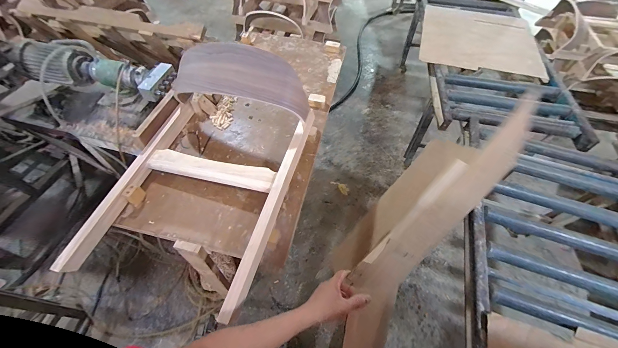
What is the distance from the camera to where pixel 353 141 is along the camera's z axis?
2162 mm

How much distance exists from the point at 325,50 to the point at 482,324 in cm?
129.1

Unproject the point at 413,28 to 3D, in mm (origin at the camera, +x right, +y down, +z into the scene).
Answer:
(922, -1280, 2329)

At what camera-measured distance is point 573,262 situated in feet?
5.241

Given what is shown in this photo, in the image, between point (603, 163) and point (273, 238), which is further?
point (603, 163)

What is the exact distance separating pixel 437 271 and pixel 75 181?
2.268 metres

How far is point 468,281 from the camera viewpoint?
2.923 ft

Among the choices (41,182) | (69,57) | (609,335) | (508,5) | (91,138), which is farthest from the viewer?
(508,5)

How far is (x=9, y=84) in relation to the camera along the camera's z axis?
1.178 m

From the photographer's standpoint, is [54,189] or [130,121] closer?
[130,121]

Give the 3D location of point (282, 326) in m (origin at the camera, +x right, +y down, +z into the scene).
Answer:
(-0.052, 0.295, 0.509)

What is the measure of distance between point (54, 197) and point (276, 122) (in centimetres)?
154.0

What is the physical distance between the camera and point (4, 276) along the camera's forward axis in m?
1.366

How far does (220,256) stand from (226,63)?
1038 millimetres

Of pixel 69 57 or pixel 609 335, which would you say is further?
pixel 69 57

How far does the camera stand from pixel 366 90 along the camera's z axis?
8.182ft

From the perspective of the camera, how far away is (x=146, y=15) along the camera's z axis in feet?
7.333

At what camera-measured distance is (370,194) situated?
6.009ft

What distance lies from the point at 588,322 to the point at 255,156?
1.162 m

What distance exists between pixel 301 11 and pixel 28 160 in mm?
2140

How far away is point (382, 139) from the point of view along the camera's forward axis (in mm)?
2160

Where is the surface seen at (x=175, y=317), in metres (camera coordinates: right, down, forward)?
(-0.678, 0.728, 1.344)

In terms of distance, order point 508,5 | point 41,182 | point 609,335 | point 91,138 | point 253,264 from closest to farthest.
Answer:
point 253,264 < point 609,335 < point 91,138 < point 41,182 < point 508,5
